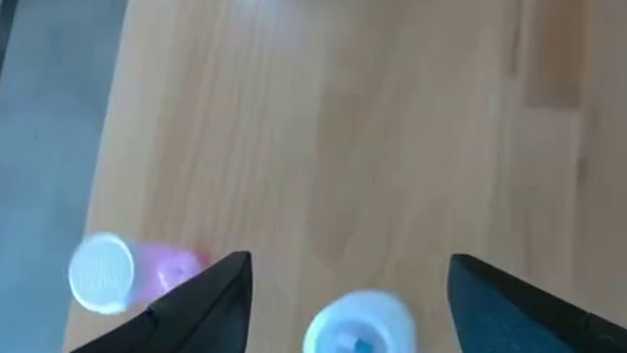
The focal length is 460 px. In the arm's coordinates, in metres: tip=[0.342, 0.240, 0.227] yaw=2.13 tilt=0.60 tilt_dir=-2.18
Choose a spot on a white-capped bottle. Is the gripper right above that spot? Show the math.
White-capped bottle: at (356, 349)
Spot straight below the gripper: (398, 282)
Error right in the picture ≈ -0.008 m
Error up in the picture ≈ -0.021 m
Picture right, in the arm's axes = (cos(yaw), sin(yaw)) = (cos(2.13), sin(2.13)) = (-0.531, 0.848)
Picture up, in the arm's axes = (-sin(yaw), cos(yaw)) = (-0.848, -0.531)
Move = error right * picture right + error up * picture up = -0.008 * (-0.531, 0.848) + (-0.021) * (-0.848, -0.531) = (0.022, 0.004) m
Target = tip + move = (0.342, 0.240) + (0.022, 0.004) = (0.364, 0.244) m
Distance to move = sqrt(0.022^2 + 0.004^2) = 0.022 m
Lined up (within 0.02 m)? 0.022 >= 0.02, so no
